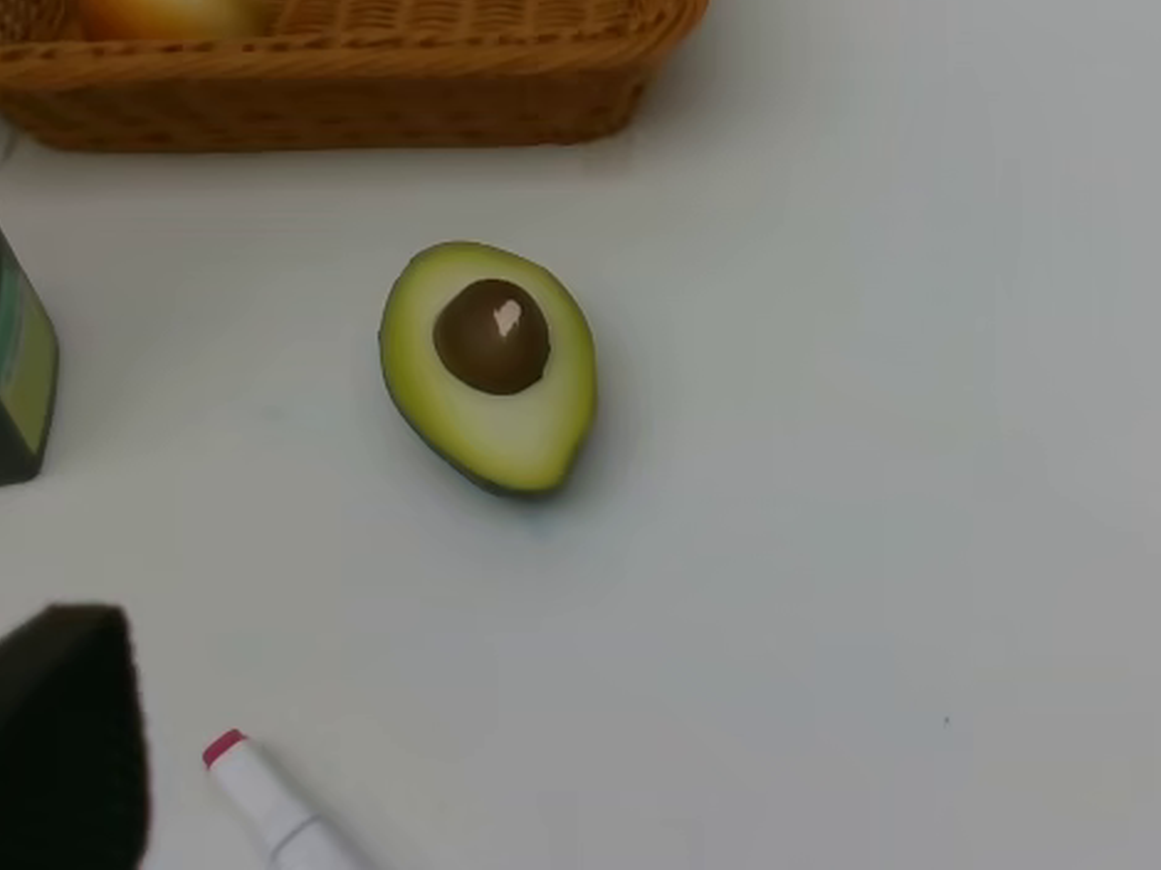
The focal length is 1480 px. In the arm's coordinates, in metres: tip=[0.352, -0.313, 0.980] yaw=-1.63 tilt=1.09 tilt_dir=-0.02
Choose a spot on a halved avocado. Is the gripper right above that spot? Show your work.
Halved avocado: pixel (492, 364)
Spot straight below the gripper: below the picture
Error right in the picture ≈ -0.072 m
Error up in the picture ≈ 0.211 m
Picture right, in the arm's axes = (cos(yaw), sin(yaw)) = (cos(-1.63), sin(-1.63)) = (-0.059, -0.998)
Picture up, in the arm's axes = (-sin(yaw), cos(yaw)) = (0.998, -0.059)
Move = error right × picture right + error up × picture up = -0.072 × (-0.059, -0.998) + 0.211 × (0.998, -0.059) = (0.215, 0.059) m
Target = tip + move = (0.352, -0.313) + (0.215, 0.059) = (0.567, -0.254) m
Length of the move = √(0.215² + 0.059²) = 0.223 m
Lined up (within 0.02 m)? 0.223 ≥ 0.02, so no
